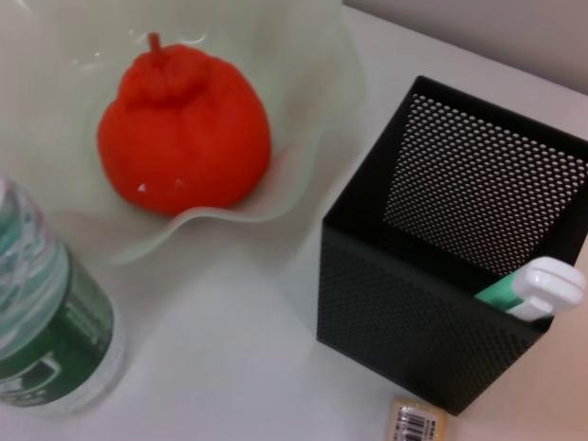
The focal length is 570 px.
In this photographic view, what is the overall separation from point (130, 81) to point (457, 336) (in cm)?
18.2

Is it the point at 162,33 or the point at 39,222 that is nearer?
the point at 39,222

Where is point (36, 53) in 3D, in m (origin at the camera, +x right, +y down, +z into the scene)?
(-0.145, -0.094, 0.330)

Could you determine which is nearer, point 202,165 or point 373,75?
point 202,165

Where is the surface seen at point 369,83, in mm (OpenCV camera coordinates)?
(46, -83, 349)

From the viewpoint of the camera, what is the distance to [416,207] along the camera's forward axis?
264mm

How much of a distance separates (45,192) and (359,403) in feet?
0.631

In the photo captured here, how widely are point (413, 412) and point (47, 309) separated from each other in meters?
0.156

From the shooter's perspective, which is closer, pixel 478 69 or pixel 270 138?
pixel 270 138

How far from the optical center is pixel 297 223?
303 mm

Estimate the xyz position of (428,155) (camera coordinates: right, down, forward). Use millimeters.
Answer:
(54, -27, 233)

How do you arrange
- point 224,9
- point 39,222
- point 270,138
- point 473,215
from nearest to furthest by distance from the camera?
point 39,222 → point 473,215 → point 270,138 → point 224,9

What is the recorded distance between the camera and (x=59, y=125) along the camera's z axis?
329 mm

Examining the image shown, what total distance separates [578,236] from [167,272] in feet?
0.626

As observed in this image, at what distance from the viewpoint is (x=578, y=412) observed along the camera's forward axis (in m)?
0.251

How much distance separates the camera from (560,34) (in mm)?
329

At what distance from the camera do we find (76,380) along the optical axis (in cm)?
22.9

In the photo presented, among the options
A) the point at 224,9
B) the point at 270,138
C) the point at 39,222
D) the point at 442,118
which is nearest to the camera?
the point at 39,222

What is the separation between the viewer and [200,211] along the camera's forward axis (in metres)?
0.240

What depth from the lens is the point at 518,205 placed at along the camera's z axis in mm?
229

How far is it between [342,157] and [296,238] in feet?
0.188

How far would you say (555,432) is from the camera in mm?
247

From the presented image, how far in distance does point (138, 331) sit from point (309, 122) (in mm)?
132
